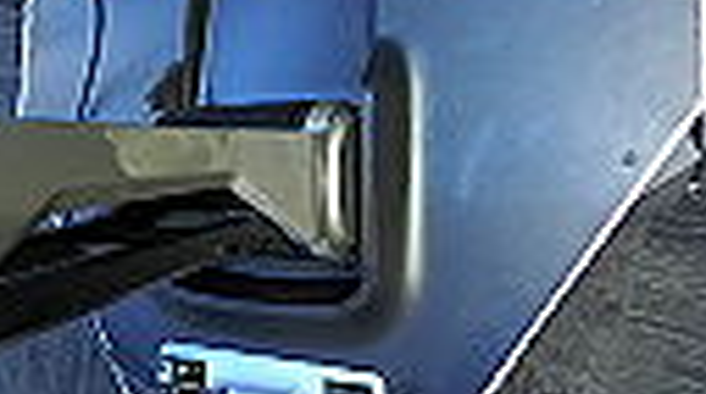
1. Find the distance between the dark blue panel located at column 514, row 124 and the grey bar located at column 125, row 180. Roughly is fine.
Around 30 centimetres, point to point.
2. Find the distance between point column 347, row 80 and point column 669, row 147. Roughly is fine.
Around 26 centimetres, point to point.
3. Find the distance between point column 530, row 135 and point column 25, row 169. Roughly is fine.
Around 35 centimetres, point to point.
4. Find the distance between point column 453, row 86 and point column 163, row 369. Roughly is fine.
Around 39 centimetres, point to point.
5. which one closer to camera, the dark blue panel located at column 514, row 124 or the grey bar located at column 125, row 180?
the grey bar
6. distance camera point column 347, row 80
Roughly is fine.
It's about 46 centimetres away.
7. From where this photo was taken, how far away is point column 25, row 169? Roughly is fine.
Looks like 15 centimetres.
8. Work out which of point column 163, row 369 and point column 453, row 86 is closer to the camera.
I'd say point column 453, row 86.
